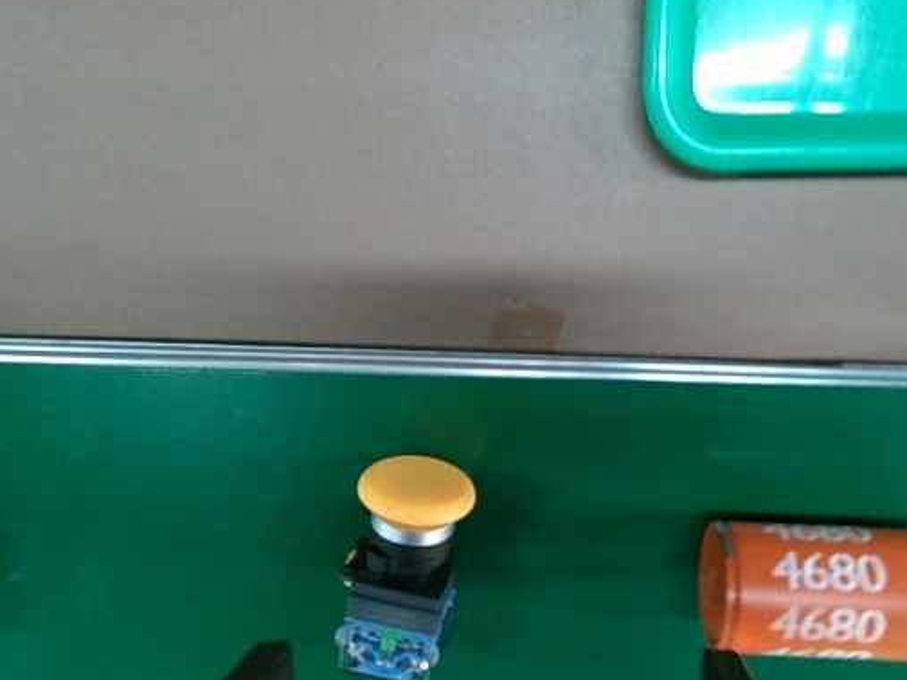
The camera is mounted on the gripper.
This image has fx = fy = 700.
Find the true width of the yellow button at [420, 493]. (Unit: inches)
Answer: Just about 1.5 inches.
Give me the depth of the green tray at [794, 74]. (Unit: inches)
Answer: It's roughly 10.6 inches from the lens.
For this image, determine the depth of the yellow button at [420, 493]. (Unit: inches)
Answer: The yellow button at [420, 493] sits about 8.9 inches away.
